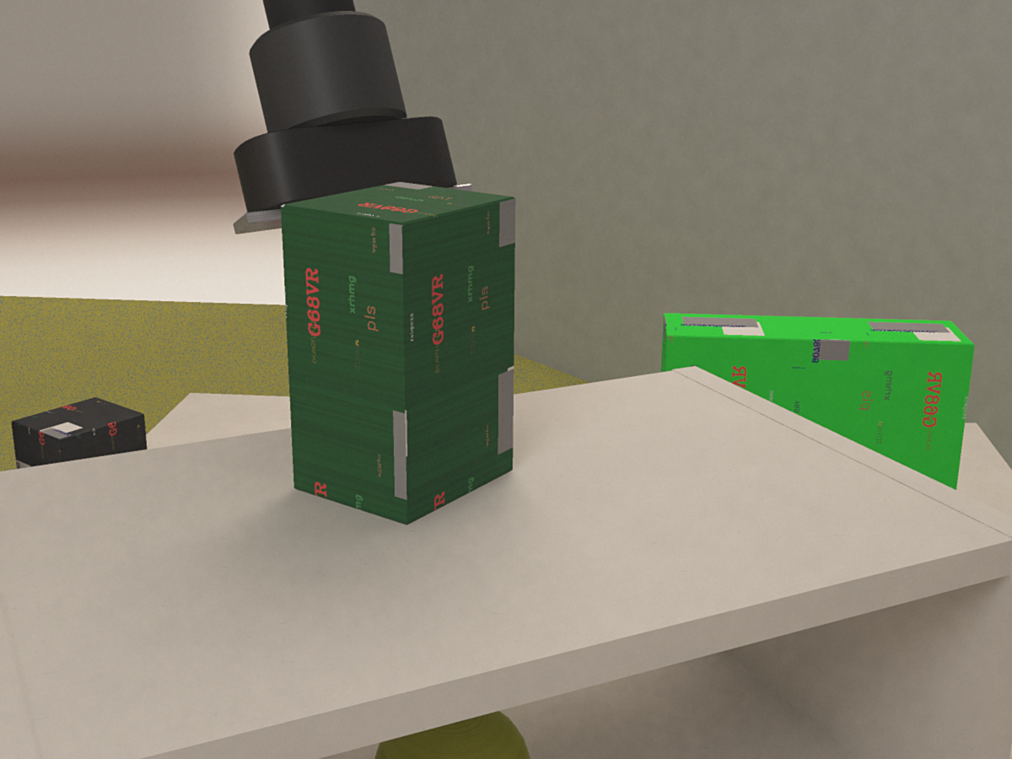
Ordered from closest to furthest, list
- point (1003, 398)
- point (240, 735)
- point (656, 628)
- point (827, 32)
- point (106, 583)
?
point (240, 735), point (656, 628), point (106, 583), point (1003, 398), point (827, 32)

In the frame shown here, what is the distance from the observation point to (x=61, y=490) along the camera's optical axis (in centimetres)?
54.9

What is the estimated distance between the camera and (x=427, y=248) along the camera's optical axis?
493 mm

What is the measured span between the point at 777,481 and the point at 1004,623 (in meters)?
0.11

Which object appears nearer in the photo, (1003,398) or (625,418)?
(625,418)

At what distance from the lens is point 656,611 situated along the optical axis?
45.0 centimetres

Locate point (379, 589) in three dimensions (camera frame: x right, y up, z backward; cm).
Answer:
(-4.6, -7.7, -46.4)

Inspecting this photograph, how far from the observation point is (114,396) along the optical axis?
177.70 inches

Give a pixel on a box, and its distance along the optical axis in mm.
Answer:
[400, 345], 494 mm

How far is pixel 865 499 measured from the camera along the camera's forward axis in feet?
1.79

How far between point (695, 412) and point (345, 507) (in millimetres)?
206

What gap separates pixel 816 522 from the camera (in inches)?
20.61

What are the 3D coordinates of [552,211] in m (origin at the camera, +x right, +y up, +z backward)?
(0.173, 0.623, -4.704)

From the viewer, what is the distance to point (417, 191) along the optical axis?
0.55 m

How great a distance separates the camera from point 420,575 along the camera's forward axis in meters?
0.47

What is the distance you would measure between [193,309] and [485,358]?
5314mm

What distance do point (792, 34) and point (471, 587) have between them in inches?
137.78
